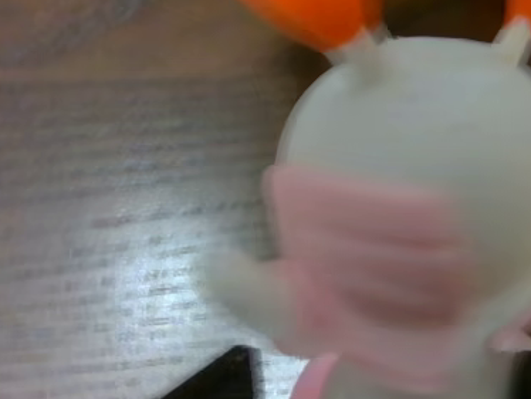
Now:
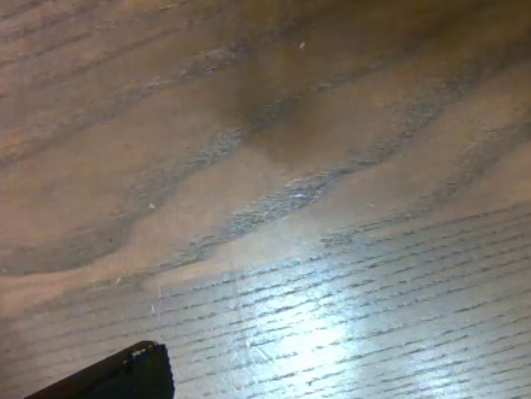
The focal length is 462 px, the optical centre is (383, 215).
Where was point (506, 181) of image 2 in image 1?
[170, 38]
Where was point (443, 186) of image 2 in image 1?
[72, 24]
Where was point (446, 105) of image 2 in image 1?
out of view
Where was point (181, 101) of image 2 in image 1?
out of view
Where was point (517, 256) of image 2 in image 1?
[184, 159]
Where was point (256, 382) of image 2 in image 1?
out of view
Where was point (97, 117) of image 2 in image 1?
out of view
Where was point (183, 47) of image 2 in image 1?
out of view
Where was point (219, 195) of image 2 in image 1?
out of view
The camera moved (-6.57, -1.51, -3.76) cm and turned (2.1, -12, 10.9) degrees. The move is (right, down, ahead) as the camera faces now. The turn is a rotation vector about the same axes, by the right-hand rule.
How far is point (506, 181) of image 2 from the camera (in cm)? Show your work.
In image 1: (170, 38)
Lens distortion: small
Corrected for the turn = (170, 38) rotated by (-2.1, 12, -10.9) degrees = (255, 100)
Disparity in x = 255 - 506 = -251 px
Pixels from centre = 255 - 383 = -128 px
Depth = (focal length * move right - pixels from centre * move ahead) / disparity = (462 * (-6.57) - (-128) * (-3.76)) / (-251) = (-3035.34 - 481.28) / (-251) = -3516.62 / (-251) = 14.0 cm
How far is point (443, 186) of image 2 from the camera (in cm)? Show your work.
In image 1: (72, 24)
Lens distortion: small
Corrected for the turn = (72, 24) rotated by (-2.1, 12, -10.9) degrees = (175, 109)
Disparity in x = 175 - 443 = -268 px
Pixels from centre = 175 - 383 = -208 px
Depth = (focal length * move right - pixels from centre * move ahead) / disparity = (462 * (-6.57) - (-208) * (-3.76)) / (-268) = (-3035.34 - 782.08) / (-268) = -3817.42 / (-268) = 14.2 cm
